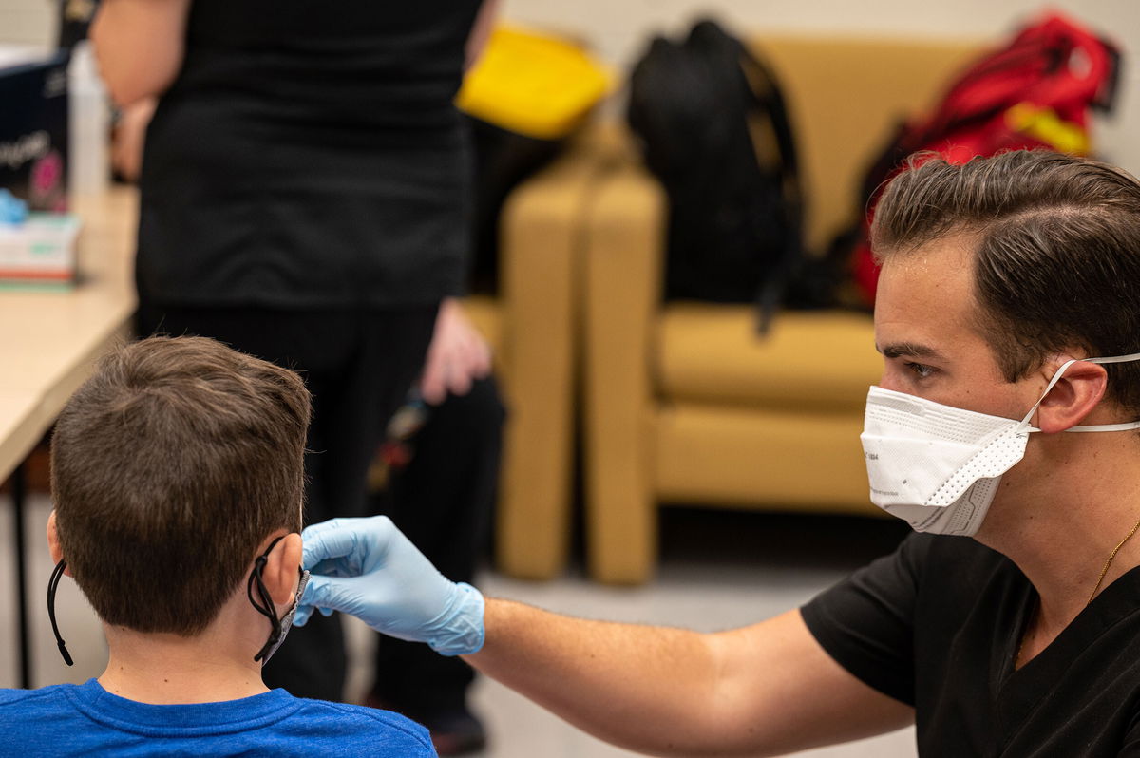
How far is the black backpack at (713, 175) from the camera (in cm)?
492.1
